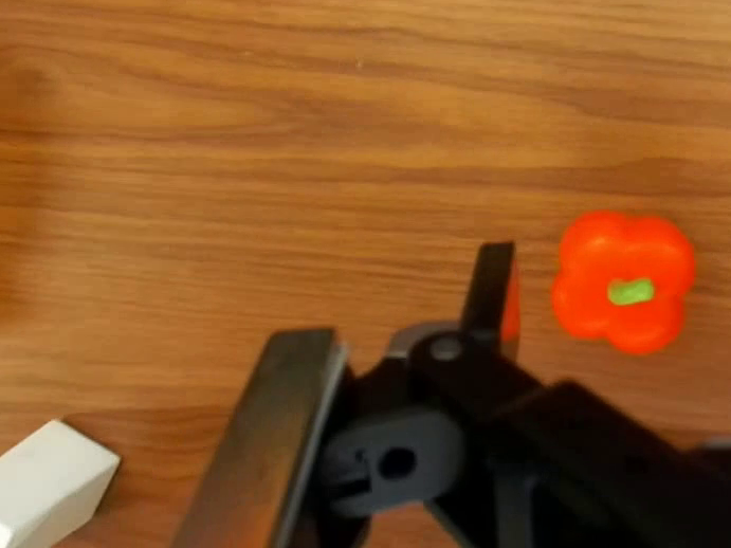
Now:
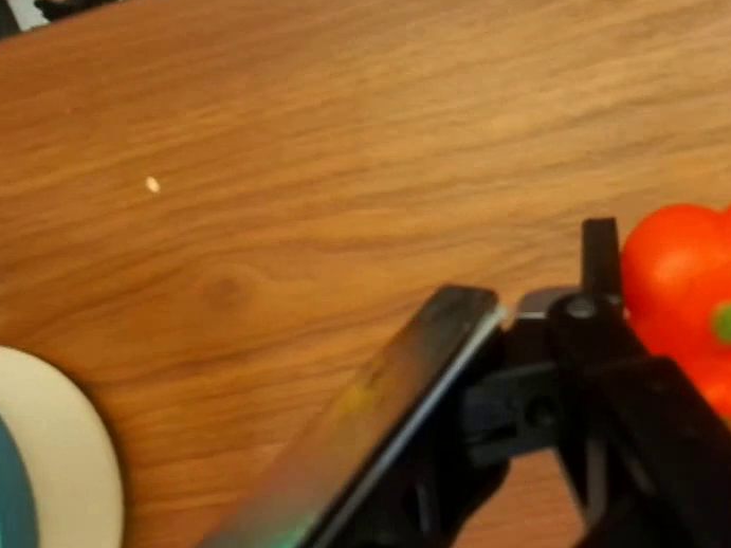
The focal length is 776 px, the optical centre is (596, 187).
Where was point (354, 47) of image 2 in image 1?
out of view
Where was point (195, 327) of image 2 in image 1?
[3, 101]
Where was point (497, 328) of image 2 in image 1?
on the gripper
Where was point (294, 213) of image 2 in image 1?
[104, 32]
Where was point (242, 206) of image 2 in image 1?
[59, 13]
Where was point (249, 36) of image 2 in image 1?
out of view
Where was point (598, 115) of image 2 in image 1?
[370, 33]
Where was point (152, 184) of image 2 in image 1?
out of view
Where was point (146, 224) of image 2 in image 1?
out of view
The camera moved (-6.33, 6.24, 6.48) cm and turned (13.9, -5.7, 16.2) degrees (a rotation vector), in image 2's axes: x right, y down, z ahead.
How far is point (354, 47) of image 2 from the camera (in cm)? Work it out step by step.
Match in image 1: out of view, so can't triangulate
Depth ≈ 27.9 cm
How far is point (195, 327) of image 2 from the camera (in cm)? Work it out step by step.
Match in image 1: (3, 101)
Lens distortion: small
Corrected for the turn = (3, 101) rotated by (-13.9, 5.7, -16.2) degrees = (128, 440)
Disparity in y = 440 - 327 = 113 px
Pixels from centre = 440 - 187 = 253 px
Depth = (focal length · move down - pixels from centre · move ahead) / disparity = (776 · 6.24 - 253 · 6.48) / 113 = (4842.24 - 1639.44) / 113 = 3202.8 / 113 = 28.3 cm
